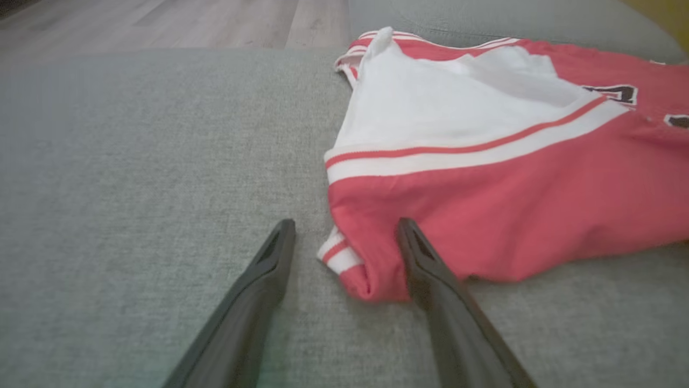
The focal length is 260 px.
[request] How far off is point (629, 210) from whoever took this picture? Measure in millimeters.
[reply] 94
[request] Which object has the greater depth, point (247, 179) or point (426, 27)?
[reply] point (426, 27)
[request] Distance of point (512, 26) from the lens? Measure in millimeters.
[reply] 377
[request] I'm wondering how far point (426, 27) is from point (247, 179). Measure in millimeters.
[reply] 399
